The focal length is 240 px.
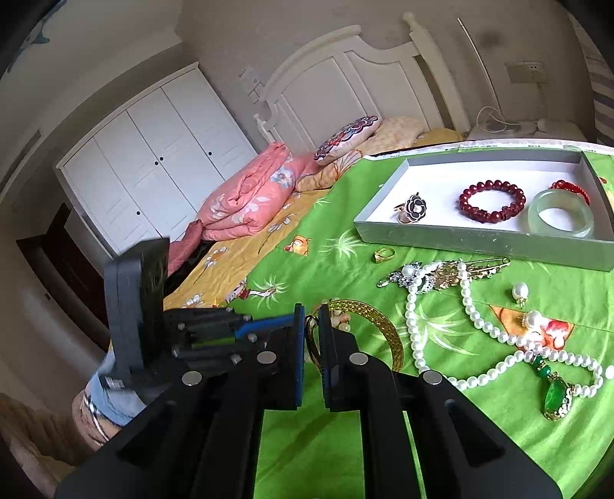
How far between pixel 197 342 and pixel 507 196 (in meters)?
0.356

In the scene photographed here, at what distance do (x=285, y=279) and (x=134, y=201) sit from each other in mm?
2100

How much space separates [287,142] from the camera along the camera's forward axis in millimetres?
1743

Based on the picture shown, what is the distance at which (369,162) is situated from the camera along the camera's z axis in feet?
1.630

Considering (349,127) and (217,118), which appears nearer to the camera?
(349,127)

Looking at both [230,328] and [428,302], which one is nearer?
[428,302]

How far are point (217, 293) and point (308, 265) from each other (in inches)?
24.85

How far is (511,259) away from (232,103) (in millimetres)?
2415

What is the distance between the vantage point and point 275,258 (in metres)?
0.380

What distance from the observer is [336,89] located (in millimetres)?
1083

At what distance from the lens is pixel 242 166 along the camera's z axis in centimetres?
219.8

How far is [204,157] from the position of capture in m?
1.987

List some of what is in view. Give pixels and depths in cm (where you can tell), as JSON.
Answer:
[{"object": "red bracelet", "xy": [493, 200]}, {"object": "grey tray", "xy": [480, 240], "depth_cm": 16.0}, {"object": "gold bangle", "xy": [380, 323]}, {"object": "green bedspread", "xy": [307, 442], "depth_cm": 12.9}, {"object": "pearl necklace", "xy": [473, 307]}]

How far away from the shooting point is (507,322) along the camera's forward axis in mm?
114

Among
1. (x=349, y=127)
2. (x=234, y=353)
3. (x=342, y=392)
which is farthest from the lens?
(x=349, y=127)

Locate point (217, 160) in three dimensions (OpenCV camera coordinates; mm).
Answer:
(-860, -859, 2060)

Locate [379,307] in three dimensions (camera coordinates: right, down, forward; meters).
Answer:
(0.064, 0.050, 0.197)

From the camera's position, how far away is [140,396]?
0.103 meters
